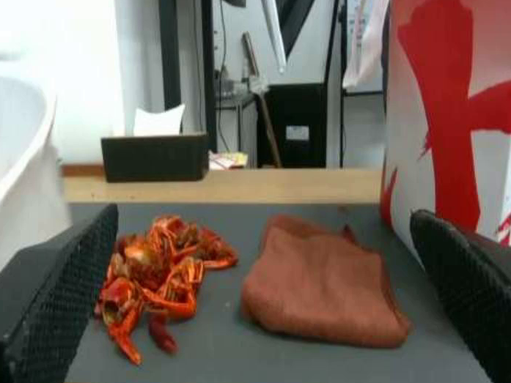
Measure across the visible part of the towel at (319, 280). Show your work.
Real size ≈ 14.0 cm
Edges: (250, 269), (393, 293)
Apparent size = √((393 − 250)² + (293 − 269)²) = 145 px
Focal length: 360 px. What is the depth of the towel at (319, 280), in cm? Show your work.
Depth = focal length × real size / apparent size = 360 × 14.0 / 145 = 34.8 cm
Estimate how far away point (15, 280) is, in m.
0.082
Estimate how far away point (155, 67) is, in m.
1.072
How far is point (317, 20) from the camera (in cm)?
277.2
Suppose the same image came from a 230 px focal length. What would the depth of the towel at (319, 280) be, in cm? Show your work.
Depth = focal length × real size / apparent size = 230 × 14.0 / 145 = 22.2 cm
